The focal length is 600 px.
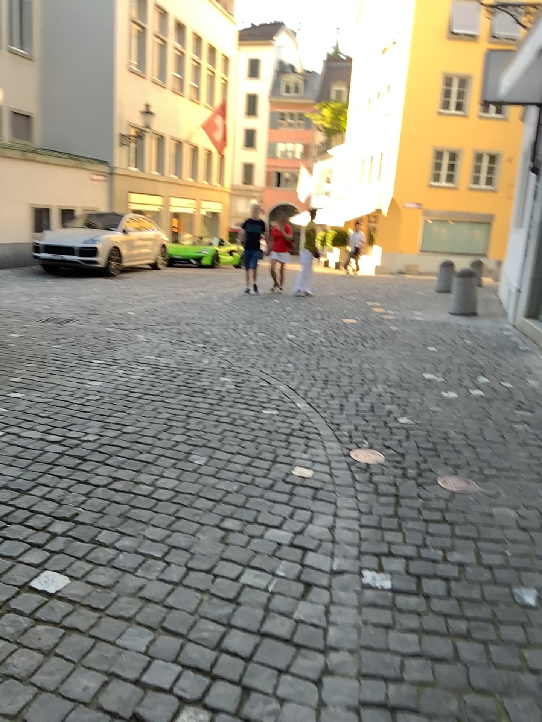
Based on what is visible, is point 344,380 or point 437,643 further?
point 344,380

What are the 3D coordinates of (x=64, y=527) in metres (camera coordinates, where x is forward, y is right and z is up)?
(2.35, -0.80, -0.68)

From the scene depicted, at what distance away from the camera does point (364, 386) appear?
4699 millimetres

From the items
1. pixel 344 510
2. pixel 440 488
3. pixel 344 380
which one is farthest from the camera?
pixel 344 380

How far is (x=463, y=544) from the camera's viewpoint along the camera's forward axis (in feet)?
7.96

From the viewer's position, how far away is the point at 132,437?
11.0 feet

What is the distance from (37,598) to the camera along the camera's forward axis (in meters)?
1.94

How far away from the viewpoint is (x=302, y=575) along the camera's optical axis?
220cm

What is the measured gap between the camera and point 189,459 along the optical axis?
311 cm

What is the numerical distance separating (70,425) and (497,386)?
3.21 m

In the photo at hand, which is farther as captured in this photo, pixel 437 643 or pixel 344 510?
pixel 344 510

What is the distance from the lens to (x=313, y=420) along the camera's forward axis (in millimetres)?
3896

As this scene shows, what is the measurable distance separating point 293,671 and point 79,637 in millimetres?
640

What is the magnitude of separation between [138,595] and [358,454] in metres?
1.62

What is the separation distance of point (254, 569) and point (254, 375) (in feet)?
9.09

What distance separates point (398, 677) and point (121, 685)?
2.55ft

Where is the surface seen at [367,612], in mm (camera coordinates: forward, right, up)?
(2020, 326, -871)

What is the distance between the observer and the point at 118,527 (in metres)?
2.39

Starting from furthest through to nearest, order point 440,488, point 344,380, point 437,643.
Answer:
point 344,380, point 440,488, point 437,643

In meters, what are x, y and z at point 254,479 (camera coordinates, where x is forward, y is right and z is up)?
(2.95, -0.08, -0.62)

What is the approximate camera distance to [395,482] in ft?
9.85

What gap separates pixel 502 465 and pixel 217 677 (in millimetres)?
2063
